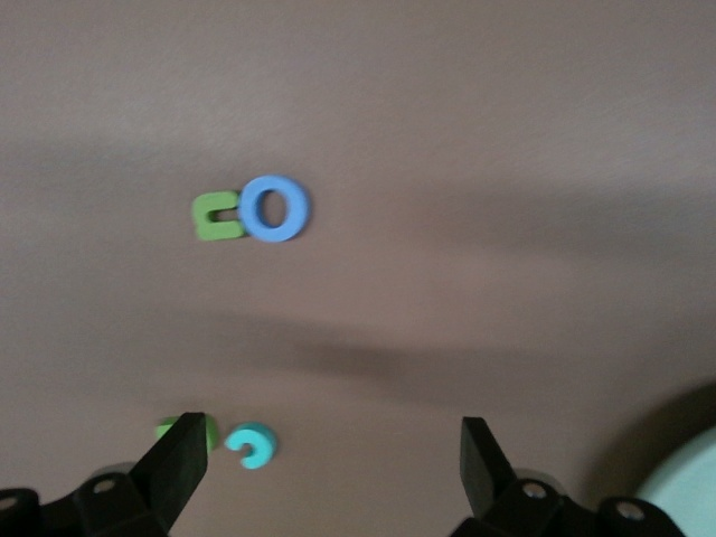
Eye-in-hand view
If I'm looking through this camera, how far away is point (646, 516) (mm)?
~93 mm.
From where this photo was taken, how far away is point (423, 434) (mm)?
~238 mm.
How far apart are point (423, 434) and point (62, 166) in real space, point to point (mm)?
~238 mm.
